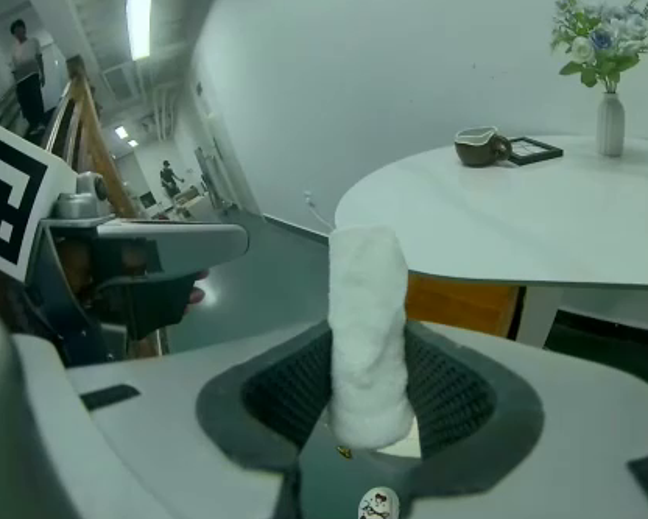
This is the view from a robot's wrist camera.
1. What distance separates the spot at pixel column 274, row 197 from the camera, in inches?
~85in
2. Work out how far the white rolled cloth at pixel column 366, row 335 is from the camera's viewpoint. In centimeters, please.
~9cm
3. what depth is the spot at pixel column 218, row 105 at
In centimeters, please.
~209cm
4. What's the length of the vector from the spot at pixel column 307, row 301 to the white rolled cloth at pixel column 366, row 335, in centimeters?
~140cm
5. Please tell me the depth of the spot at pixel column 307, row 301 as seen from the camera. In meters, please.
~1.47m
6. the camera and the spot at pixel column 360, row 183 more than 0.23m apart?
Yes
